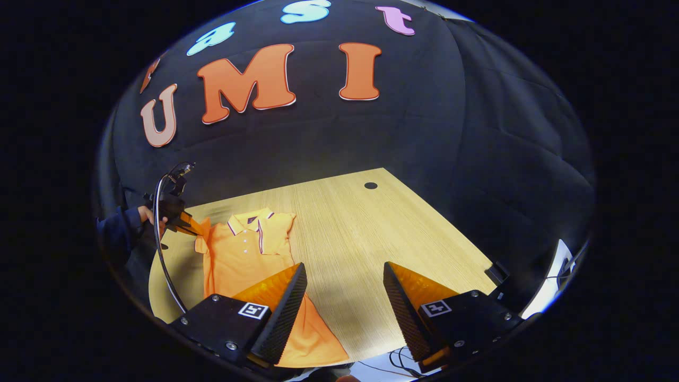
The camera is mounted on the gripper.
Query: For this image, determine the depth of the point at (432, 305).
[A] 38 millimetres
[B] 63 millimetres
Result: [B]
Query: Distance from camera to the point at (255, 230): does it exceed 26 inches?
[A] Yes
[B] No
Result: [B]
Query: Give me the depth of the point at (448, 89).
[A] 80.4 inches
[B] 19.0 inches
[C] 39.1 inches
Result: [B]
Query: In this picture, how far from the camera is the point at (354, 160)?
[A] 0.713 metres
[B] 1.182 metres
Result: [A]
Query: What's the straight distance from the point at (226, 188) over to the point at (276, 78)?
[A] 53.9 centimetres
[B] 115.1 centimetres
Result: [A]
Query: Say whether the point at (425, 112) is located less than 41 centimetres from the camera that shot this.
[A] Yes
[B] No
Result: [B]
